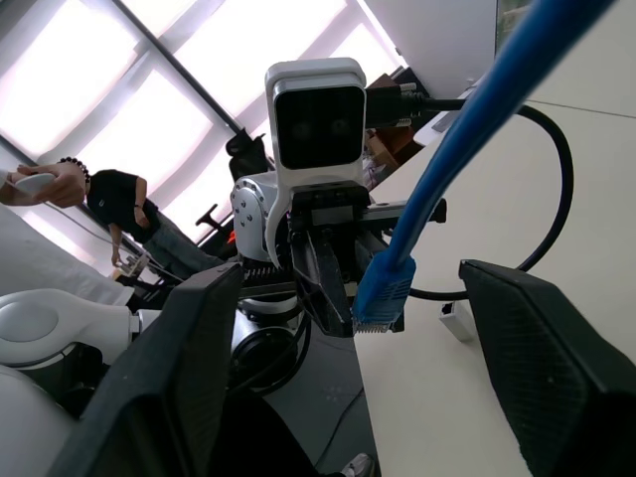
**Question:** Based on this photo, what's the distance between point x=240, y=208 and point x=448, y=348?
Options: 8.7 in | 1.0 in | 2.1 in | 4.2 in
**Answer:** 8.7 in

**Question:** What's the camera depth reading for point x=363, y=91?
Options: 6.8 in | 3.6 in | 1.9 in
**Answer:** 6.8 in

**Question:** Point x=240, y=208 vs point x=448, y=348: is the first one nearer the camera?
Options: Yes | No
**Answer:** Yes

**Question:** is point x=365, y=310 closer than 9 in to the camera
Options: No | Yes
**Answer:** Yes

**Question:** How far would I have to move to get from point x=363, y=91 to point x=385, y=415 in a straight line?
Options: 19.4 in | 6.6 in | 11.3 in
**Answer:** 11.3 in

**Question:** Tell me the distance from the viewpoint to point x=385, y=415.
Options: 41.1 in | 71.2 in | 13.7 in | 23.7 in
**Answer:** 13.7 in

